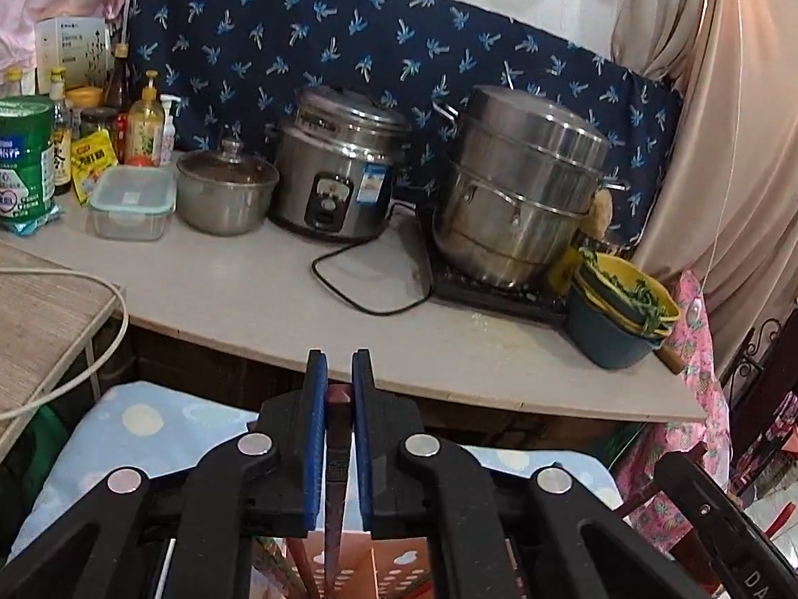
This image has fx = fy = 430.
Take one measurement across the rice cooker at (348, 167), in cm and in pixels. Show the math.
True size ~ 22.2 cm
Edge pixels: (278, 149), (394, 180)
Size in the image = sqrt((394 - 278)**2 + (180 - 149)**2) = 120 px
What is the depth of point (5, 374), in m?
0.320
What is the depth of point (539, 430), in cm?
72.7
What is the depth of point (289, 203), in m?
0.777
